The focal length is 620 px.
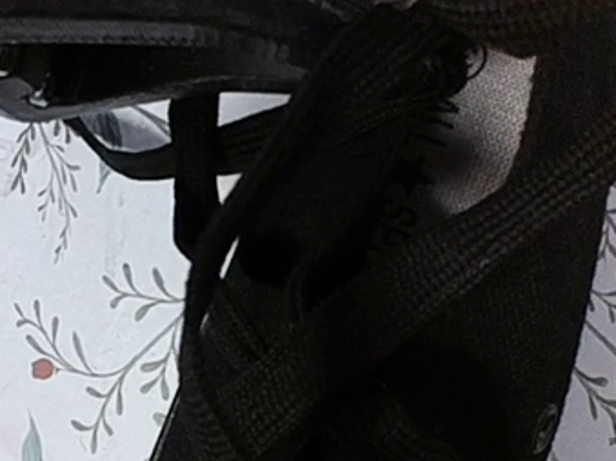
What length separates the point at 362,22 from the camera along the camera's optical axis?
8.1 centimetres

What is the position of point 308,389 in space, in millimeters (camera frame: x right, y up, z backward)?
(0, -21, -79)

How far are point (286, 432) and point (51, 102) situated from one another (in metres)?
0.070

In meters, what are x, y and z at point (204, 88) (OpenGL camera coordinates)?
(-0.018, 0.025, -0.105)

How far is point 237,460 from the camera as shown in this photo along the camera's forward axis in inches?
2.97

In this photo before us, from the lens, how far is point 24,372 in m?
0.186

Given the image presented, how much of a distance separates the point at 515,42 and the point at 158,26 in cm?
4.2

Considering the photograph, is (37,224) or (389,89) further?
(37,224)

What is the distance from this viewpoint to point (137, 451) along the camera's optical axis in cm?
16.6

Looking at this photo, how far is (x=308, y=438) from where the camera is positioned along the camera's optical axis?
82mm

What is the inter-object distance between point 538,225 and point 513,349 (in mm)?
23

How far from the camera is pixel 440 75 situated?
88 millimetres

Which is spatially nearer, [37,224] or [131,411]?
[131,411]

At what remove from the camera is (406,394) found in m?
0.085

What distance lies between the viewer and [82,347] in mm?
178

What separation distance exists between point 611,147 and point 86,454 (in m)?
0.167

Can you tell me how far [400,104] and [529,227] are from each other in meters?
0.028

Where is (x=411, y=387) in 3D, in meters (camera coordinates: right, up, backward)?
(0.015, -0.022, -0.085)

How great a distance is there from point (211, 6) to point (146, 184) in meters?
0.112

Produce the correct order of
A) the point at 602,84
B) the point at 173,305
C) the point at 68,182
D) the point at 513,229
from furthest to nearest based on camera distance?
the point at 68,182, the point at 173,305, the point at 602,84, the point at 513,229

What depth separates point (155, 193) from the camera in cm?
17.5

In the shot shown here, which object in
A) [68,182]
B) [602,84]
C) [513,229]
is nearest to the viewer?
[513,229]
